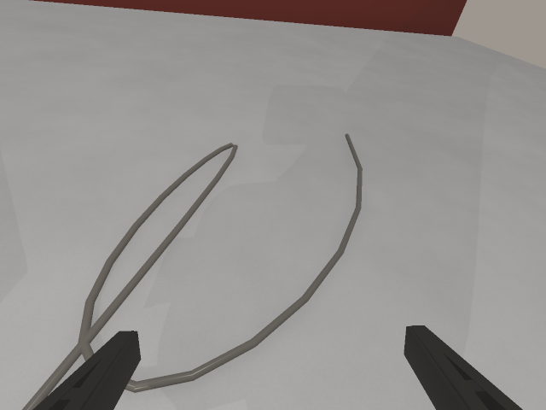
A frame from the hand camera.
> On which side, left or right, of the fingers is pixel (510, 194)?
right
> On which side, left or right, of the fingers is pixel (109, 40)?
left
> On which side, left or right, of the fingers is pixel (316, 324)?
right
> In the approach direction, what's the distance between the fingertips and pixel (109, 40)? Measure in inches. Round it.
13 inches
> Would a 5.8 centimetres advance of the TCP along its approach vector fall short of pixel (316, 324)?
no
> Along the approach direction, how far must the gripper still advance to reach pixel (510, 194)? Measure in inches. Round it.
6 inches
